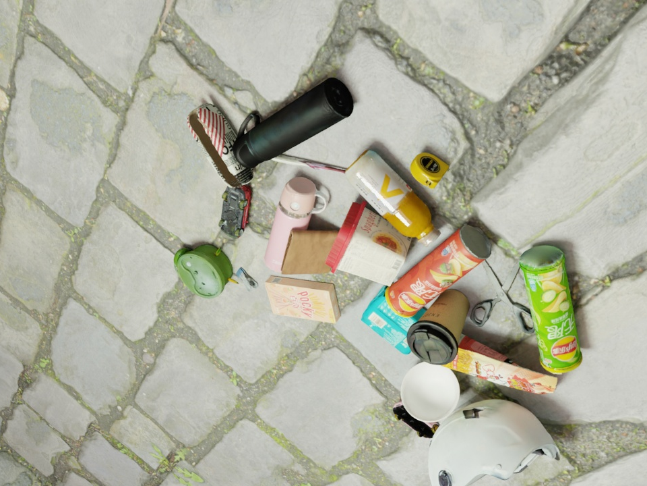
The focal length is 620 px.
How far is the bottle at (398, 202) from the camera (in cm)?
104.1
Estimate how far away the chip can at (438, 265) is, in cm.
108.3
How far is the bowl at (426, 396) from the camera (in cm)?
123.9
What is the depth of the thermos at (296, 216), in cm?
117.4
